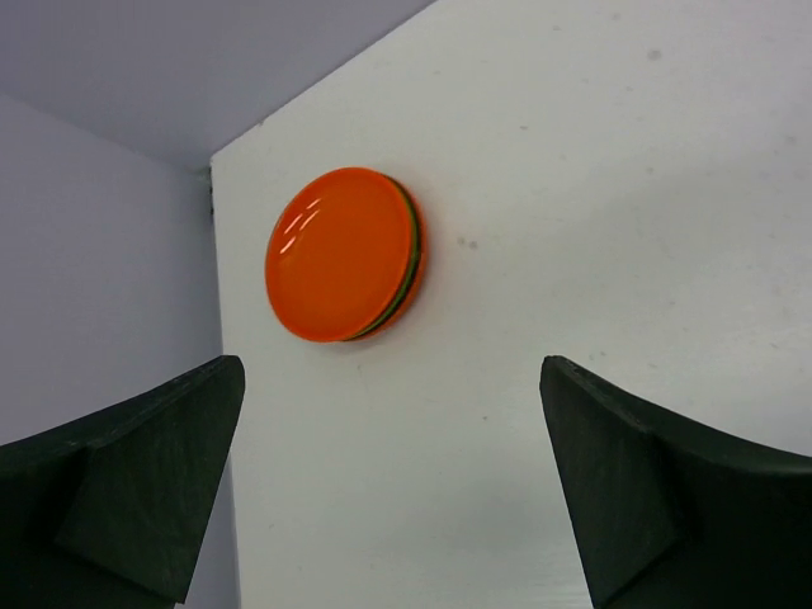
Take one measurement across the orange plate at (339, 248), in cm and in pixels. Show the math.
True span ≈ 15.0 cm
Opposite edges: (298, 335), (378, 174)
Apparent span = √((378 − 298)² + (335 − 174)²) = 180 px
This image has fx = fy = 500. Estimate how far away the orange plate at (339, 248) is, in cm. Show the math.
Depth = focal length × true span / apparent span = 500 × 15.0 / 180 = 41.7 cm
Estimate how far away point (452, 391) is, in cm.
37.9
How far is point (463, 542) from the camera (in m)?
0.35
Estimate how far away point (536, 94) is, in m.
0.38
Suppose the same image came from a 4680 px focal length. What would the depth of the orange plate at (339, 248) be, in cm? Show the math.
Depth = focal length × true span / apparent span = 4680 × 15.0 / 180 = 390.0 cm
